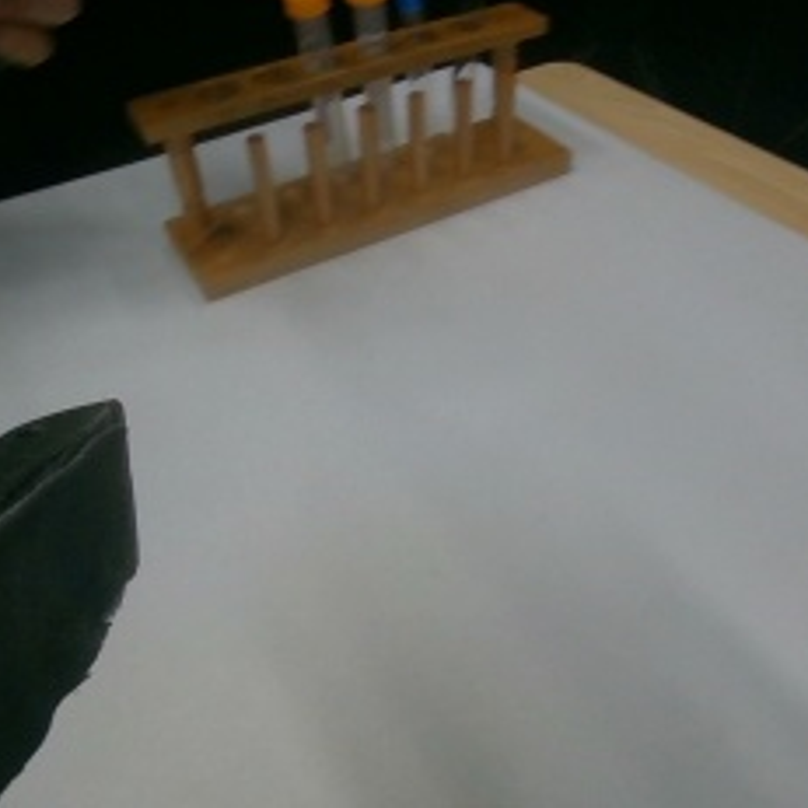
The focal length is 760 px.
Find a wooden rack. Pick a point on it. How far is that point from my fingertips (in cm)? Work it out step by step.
Where the fingertips would meet: pixel (485, 431), depth: about 11.2 cm
Wooden rack: pixel (250, 239), depth: about 41.6 cm
Ahead = object depth - fingertip depth = 41.6 - 11.2 = 30.4 cm
Right of the fingertips: about -10.5 cm
Down from the fingertips: about -8.7 cm
Straight-line distance = sqrt(ahead^2 + right^2 + down^2) = sqrt(30.4^2 + (-10.5)^2 + (-8.7)^2) = 33.3 cm
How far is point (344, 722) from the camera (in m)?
0.239
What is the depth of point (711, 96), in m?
1.505
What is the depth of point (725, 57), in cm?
144.9
